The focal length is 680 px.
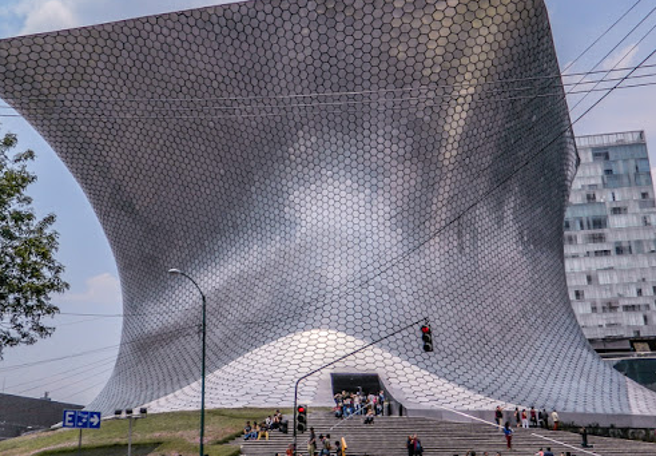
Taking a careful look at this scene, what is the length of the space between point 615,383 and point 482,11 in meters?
22.6

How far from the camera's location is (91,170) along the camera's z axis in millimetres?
43838

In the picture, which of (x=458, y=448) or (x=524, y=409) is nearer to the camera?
(x=458, y=448)

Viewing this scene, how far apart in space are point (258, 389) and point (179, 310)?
10352 mm

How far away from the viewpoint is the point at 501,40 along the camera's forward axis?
36.6 meters

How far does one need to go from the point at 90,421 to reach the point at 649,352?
4524 cm

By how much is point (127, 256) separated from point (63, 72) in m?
13.6

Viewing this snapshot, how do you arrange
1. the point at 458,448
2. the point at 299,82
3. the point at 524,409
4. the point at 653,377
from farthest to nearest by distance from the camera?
1. the point at 653,377
2. the point at 299,82
3. the point at 524,409
4. the point at 458,448

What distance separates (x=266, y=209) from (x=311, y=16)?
1140 centimetres

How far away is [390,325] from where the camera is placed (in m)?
37.6

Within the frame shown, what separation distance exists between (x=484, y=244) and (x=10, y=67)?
2894cm

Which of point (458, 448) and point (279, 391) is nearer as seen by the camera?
point (458, 448)

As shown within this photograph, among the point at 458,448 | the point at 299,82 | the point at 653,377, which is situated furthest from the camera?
the point at 653,377

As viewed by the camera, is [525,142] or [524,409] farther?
[525,142]

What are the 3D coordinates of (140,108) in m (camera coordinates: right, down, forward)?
(-10.90, -6.94, 40.29)

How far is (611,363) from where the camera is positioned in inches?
2024

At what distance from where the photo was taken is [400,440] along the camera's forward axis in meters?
26.8

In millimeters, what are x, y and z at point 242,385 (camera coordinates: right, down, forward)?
(-4478, 8277, 36135)

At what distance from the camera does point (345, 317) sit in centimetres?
3773

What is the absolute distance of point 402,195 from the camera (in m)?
39.5

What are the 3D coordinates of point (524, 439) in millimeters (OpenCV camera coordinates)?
(8110, 8713, 28036)

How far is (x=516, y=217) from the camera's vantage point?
4242cm

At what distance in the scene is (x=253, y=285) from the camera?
132 feet
